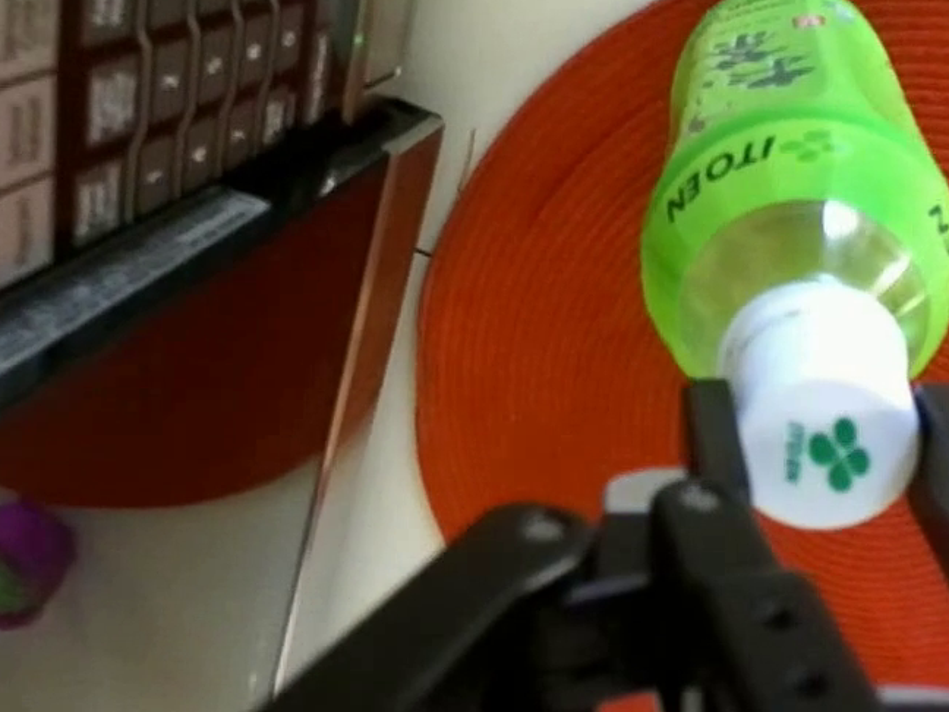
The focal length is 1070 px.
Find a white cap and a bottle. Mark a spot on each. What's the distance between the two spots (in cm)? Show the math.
White cap: at (810, 361), depth ≈ 16.2 cm
Bottle: at (803, 239), depth ≈ 18.8 cm
Offset across the image ≈ 2.1 cm
Depth offset = 18.8 − 16.2 = 2.6 cm
Total distance = √(offset across the image² + depth offset²) = √(2.1² + 2.6²) = 3.3 cm
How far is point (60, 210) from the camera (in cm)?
20.9
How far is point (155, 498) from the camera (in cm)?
48.8
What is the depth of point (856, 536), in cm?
41.9
